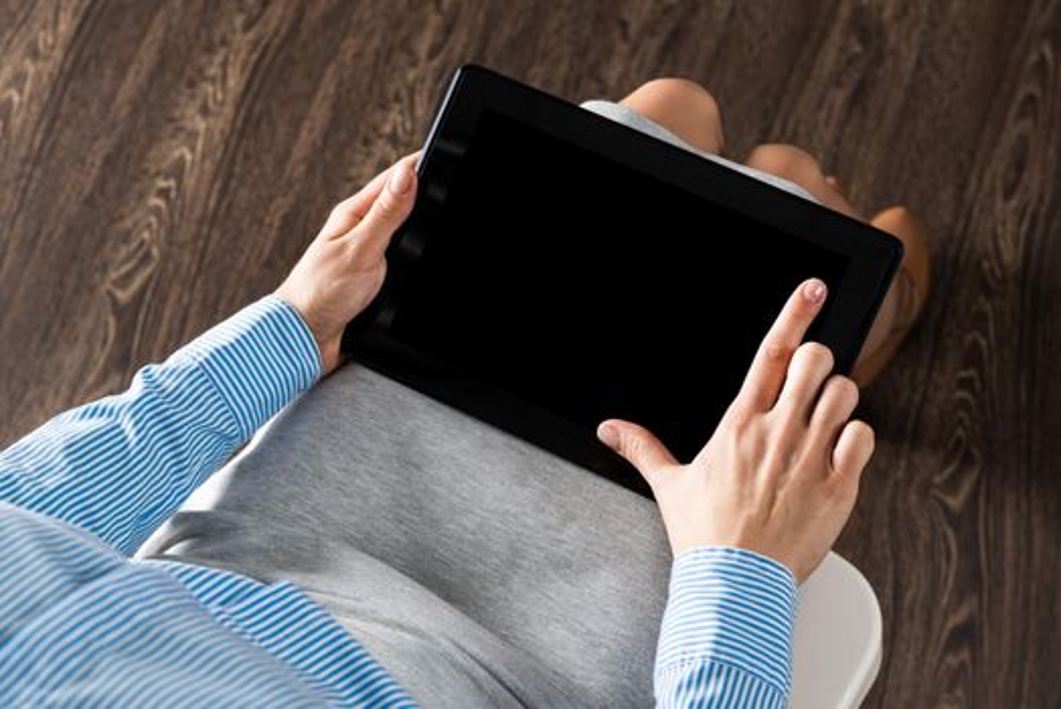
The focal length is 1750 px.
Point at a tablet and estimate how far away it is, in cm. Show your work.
Location: (596, 276)
Edge pixels: (389, 260), (879, 296)
Span in the image = √((879 - 389)² + (296 - 260)²) = 491 px
Physical span ≈ 26.4 cm
Depth = focal length · physical span / span in the image = 1750 · 26.4 / 491 = 94.1 cm
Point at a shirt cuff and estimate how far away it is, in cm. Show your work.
Location: (258, 361)
Edge pixels: (221, 396), (304, 321)
Span in the image = √((304 - 221)² + (396 - 321)²) = 112 px
Physical span ≈ 6.0 cm
Depth = focal length · physical span / span in the image = 1750 · 6.0 / 112 = 93.8 cm
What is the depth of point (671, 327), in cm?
93.2
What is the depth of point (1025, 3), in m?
1.393
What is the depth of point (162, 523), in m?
0.933
